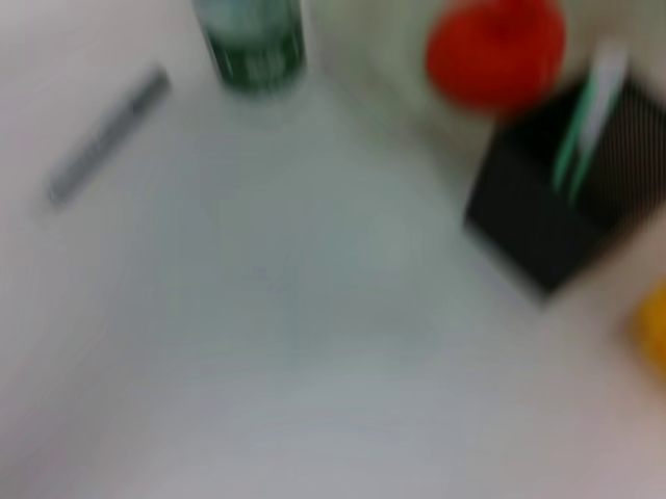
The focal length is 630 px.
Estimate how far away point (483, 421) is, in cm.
32.1
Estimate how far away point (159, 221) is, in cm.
36.9
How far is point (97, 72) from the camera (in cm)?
40.8
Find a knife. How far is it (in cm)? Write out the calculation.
Position in the image: (108, 136)
Edges: (49, 198), (166, 74)
Size in the image = sqrt((166 - 49)^2 + (198 - 74)^2) = 170 px
Actual size ≈ 10.6 cm
Distance from the camera = focal length * actual size / size in the image = 630 * 10.6 / 170 = 39.3 cm
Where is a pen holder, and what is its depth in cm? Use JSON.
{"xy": [562, 202], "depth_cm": 27.7}
